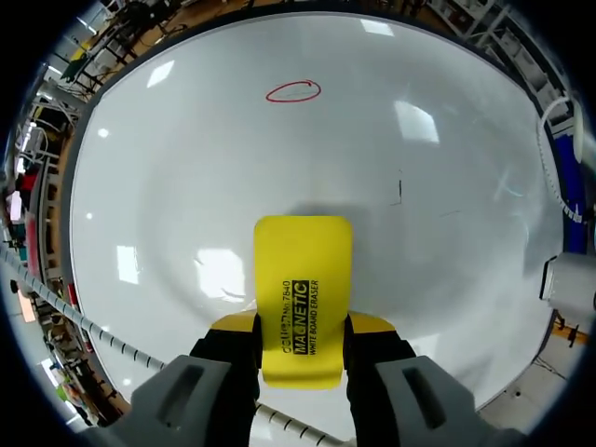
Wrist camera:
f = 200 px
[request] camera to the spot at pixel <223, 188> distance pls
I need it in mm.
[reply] In this image, the depth of the spot at pixel <223, 188> is roughly 126 millimeters.
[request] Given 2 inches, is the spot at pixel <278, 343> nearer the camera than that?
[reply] nope
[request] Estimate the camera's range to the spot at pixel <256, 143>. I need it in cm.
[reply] The depth of the spot at pixel <256, 143> is 12.6 centimeters.
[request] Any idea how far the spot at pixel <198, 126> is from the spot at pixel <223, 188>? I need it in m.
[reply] Going straight from the spot at pixel <198, 126> to the spot at pixel <223, 188> covers 0.064 meters.
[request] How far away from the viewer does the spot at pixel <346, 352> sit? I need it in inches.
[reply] From where the picture was taken, the spot at pixel <346, 352> is about 3.1 inches away.
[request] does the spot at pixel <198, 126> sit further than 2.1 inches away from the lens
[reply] yep
